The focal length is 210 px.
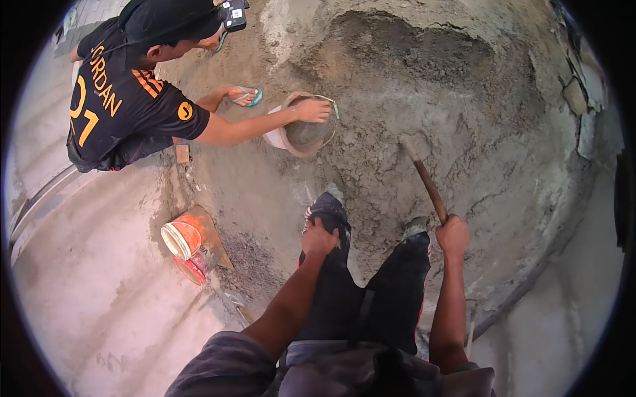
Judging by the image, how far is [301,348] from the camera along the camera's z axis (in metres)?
0.412

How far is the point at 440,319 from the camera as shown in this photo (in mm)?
328

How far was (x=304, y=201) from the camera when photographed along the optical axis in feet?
3.624

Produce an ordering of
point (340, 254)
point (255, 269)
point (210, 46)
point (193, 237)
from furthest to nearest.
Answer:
point (255, 269)
point (193, 237)
point (210, 46)
point (340, 254)

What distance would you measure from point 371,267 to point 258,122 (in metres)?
1.001

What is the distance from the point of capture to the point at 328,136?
0.879m

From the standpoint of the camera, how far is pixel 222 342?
0.181m

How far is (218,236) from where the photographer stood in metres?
1.457

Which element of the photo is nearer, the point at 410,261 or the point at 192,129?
the point at 192,129

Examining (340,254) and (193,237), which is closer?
(340,254)

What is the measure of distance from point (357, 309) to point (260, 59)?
1099 mm

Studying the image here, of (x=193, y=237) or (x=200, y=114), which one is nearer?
(x=200, y=114)

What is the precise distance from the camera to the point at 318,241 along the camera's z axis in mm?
568

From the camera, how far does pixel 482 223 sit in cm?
83.0

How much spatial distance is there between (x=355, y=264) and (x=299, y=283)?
0.843 meters

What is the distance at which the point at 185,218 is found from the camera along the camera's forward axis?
1.209 meters

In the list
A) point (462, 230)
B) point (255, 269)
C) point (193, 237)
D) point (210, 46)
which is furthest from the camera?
point (255, 269)

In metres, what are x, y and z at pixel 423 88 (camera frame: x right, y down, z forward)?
(0.439, -0.474, 0.673)

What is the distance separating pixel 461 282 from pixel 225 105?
1.247 m

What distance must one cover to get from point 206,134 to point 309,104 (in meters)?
0.361

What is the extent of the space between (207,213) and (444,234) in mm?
1474

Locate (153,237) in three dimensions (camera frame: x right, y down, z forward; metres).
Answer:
(-1.169, 0.255, 1.079)

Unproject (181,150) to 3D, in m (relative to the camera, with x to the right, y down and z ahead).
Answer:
(-0.946, -0.357, 1.144)
